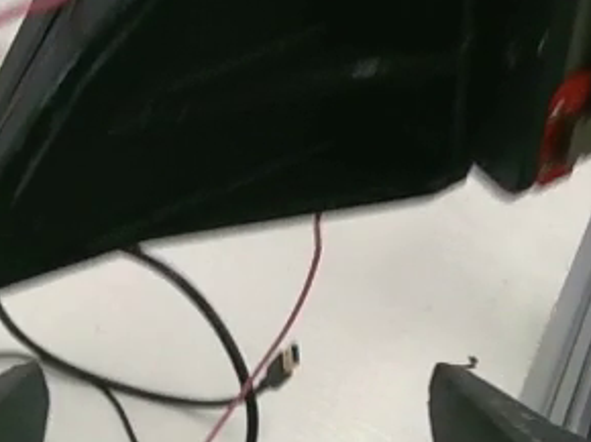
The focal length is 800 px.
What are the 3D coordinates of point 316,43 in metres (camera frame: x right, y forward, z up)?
(0.002, 0.103, 0.022)

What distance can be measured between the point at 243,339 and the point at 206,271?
0.062 meters

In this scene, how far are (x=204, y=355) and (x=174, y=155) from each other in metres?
0.422

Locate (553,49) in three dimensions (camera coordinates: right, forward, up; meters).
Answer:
(0.030, 0.099, 0.020)

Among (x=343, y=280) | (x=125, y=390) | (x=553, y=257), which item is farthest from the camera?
(x=553, y=257)

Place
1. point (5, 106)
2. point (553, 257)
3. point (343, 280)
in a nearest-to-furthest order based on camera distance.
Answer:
point (5, 106), point (343, 280), point (553, 257)

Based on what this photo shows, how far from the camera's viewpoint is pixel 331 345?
53.9 centimetres

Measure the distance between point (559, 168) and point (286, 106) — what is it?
0.126ft

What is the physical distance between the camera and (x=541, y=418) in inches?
4.49

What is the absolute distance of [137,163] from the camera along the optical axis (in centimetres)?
10.3

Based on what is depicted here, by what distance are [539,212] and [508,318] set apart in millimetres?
128

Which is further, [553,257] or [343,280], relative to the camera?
[553,257]

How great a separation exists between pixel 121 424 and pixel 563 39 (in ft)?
1.370

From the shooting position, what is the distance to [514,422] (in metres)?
0.111

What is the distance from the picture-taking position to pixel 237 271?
1.861 feet

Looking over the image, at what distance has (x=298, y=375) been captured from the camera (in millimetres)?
516

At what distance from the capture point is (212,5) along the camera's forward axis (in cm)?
9.4

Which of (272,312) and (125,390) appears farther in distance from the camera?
(272,312)

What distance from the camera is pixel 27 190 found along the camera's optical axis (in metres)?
0.100

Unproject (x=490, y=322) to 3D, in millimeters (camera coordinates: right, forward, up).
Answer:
(138, 583, -75)

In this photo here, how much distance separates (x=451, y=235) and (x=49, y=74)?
1.847 feet

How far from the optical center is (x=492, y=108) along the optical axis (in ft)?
0.362
